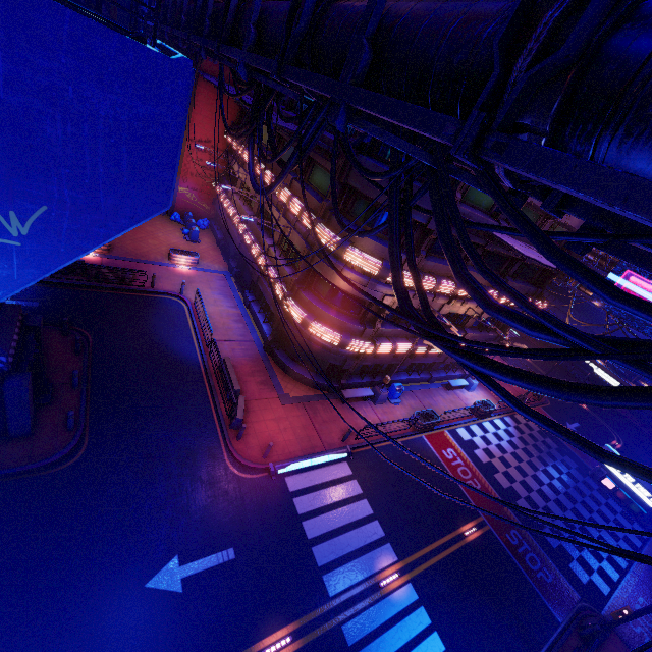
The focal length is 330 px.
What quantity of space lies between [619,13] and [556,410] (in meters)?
40.3

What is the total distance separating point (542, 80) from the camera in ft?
8.43

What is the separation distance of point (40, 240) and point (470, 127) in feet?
26.2

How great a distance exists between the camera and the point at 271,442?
596 inches

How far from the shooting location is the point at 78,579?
32.7ft

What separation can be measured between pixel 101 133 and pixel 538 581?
2468cm

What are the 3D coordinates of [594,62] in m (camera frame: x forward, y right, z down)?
(2.40, 1.98, -1.94)

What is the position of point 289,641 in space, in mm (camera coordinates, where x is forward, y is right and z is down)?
(10820, -1200, 10465)

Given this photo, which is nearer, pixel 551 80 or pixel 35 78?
pixel 551 80

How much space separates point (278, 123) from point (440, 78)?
12.9 m

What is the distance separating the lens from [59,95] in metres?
5.44

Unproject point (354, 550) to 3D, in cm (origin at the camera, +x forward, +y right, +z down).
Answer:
(1405, 121, 968)

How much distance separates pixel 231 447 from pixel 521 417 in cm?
2660

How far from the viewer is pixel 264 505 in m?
14.0

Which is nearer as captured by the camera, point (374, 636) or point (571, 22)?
point (571, 22)

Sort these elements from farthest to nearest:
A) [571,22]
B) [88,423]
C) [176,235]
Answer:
[176,235], [88,423], [571,22]

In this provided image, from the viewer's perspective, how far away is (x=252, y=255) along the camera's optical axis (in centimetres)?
2573

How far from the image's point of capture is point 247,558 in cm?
1220

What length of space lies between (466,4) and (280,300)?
61.0 ft

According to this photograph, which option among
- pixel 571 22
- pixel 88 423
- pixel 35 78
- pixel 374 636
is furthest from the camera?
pixel 88 423

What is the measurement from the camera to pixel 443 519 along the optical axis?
1728 cm

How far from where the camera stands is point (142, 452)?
1368cm

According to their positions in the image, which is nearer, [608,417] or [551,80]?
[551,80]
